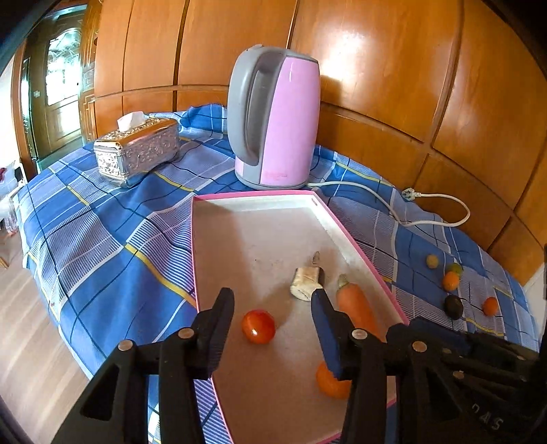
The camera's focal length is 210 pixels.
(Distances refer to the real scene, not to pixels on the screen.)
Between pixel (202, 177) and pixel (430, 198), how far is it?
550 millimeters
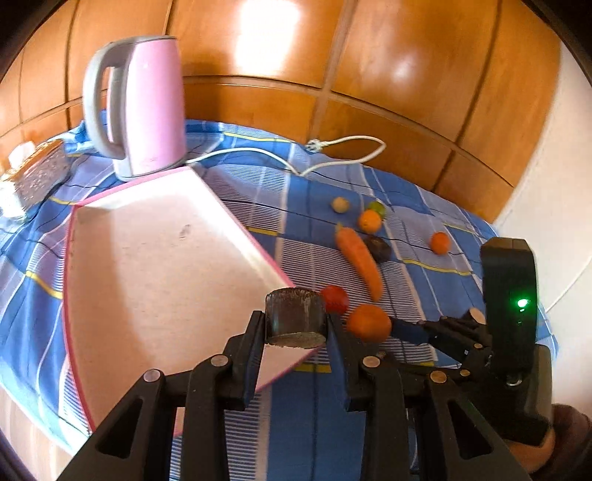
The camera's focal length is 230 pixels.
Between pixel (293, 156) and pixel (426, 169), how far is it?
373 millimeters
